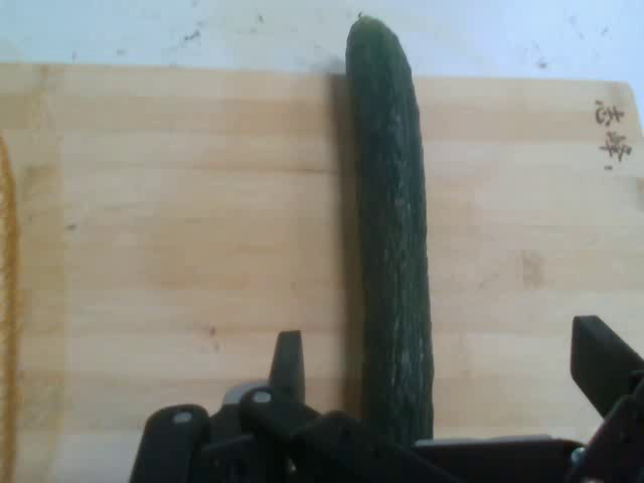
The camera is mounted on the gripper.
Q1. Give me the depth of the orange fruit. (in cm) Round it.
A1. I can't answer that: there isn't an orange fruit in the photo.

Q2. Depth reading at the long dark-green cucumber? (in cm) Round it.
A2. ~31 centimetres

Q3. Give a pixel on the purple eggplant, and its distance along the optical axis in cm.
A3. This photo doesn't show any purple eggplant.

